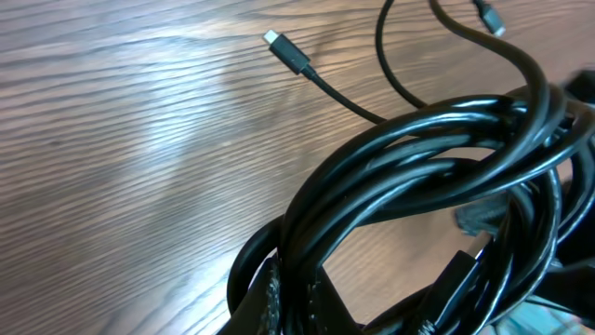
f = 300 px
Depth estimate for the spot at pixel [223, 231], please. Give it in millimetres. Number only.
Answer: 228
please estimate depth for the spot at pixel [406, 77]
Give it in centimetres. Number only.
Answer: 30.6
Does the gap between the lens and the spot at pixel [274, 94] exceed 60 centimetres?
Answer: no
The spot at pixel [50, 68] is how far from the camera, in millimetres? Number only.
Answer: 168
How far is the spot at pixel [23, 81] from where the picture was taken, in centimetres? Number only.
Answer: 16.3
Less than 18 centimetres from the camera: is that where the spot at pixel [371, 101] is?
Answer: no
